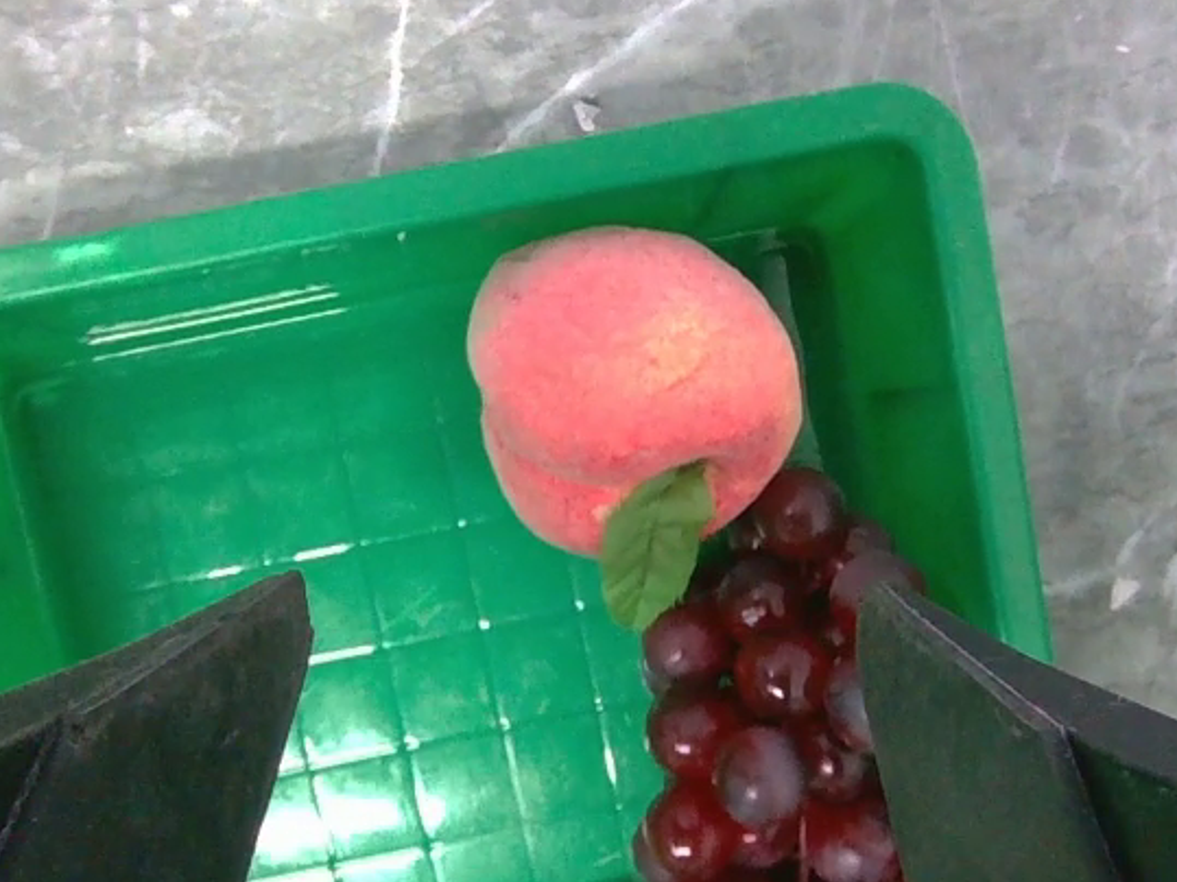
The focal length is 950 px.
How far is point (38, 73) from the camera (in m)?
0.236
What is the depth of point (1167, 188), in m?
0.254
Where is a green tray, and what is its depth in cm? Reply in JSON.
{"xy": [79, 428], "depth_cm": 24.1}
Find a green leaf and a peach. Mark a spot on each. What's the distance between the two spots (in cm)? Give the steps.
Green leaf: pixel (658, 522), depth ≈ 19.4 cm
Peach: pixel (632, 354), depth ≈ 17.5 cm
Offset across the image ≈ 3.2 cm
Depth offset = 19.4 - 17.5 = 1.9 cm
Distance = sqrt(offset across the image^2 + depth offset^2) = sqrt(3.2^2 + 1.9^2) = 3.7 cm
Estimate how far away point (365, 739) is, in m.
0.251
